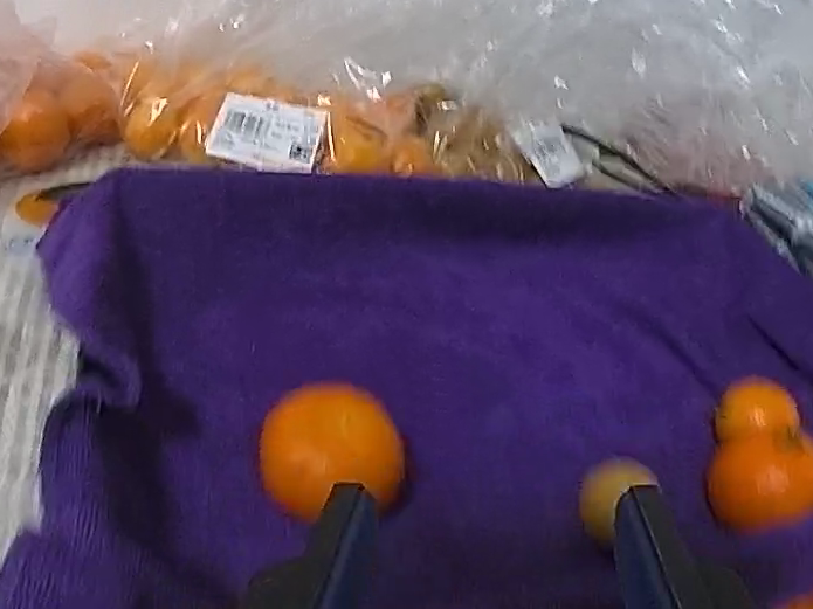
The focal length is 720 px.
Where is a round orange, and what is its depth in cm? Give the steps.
Pixel: (322, 435)
Endpoints: (260, 463), (399, 435)
Size in the image = √((399 − 260)² + (463 − 435)²) = 142 px
Real size ≈ 3.9 cm
Depth = focal length × real size / size in the image = 720 × 3.9 / 142 = 19.8 cm
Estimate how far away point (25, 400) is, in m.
0.200
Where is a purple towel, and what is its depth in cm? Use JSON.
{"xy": [530, 334], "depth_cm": 30.1}
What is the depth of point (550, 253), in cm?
35.3
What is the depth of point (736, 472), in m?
0.228
